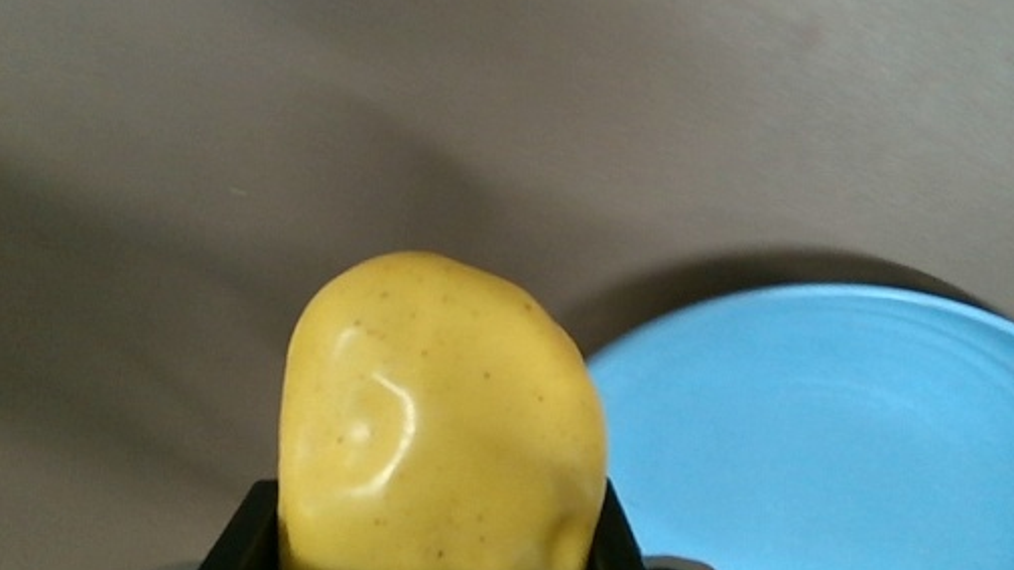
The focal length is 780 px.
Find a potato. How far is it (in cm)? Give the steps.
Pixel: (440, 448)
Opposite edges: (279, 480), (605, 480)
Span in pixels = 605 - 279 = 326 px
True span ≈ 5.6 cm
Distance = focal length * true span / span in pixels = 780 * 5.6 / 326 = 13.4 cm
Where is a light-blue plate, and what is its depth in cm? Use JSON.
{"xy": [863, 448], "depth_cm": 22.8}
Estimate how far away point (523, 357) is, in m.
0.13
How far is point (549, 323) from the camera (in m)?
0.14
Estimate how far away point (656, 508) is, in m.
0.25
